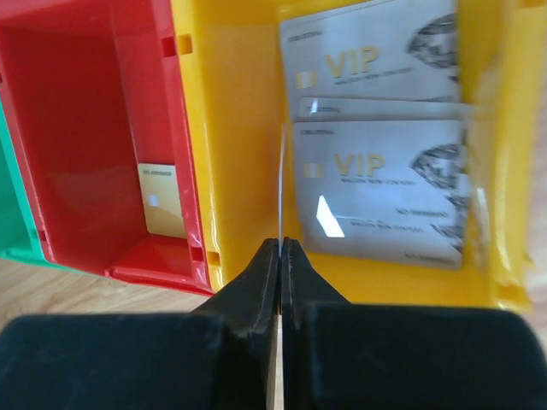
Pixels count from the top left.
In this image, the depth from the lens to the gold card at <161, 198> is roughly 26.5 cm.
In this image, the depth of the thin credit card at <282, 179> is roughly 20.6 cm.
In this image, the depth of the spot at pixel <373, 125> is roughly 18.8 cm.
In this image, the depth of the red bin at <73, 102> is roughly 22.0 cm.
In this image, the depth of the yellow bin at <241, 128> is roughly 16.7 cm.
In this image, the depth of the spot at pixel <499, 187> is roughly 11.0 cm.
